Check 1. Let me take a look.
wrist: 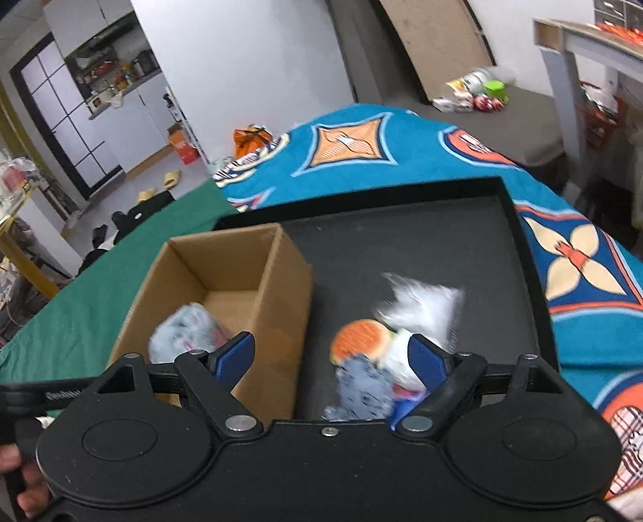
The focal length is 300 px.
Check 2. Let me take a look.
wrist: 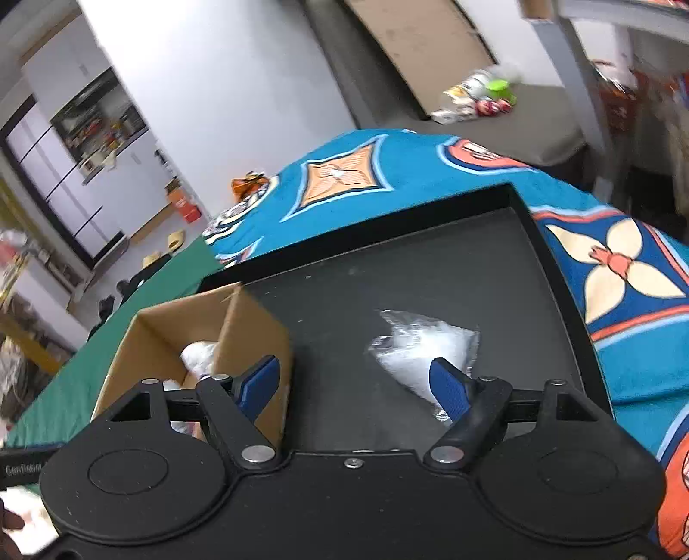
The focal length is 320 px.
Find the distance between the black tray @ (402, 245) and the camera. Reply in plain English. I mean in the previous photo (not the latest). Maybe 0.32 m.
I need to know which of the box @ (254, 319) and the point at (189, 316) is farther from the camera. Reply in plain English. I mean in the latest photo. Looks like the point at (189, 316).
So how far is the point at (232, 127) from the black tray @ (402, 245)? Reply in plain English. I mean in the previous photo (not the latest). Approximately 1.30 m.
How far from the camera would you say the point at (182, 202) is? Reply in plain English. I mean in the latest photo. Approximately 1.77 m.
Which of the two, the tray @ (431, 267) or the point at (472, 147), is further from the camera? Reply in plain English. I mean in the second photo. The point at (472, 147), it's more distant.
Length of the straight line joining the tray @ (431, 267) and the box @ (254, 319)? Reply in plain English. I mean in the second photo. I get 0.16 m.
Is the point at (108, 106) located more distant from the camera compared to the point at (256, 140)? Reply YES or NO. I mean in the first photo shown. YES
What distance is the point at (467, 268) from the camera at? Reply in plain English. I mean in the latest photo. Roughly 0.27 m from the viewpoint.
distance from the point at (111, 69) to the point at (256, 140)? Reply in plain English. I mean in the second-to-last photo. My estimate is 2.03 m.
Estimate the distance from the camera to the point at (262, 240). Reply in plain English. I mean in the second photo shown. The depth is 0.46 m.
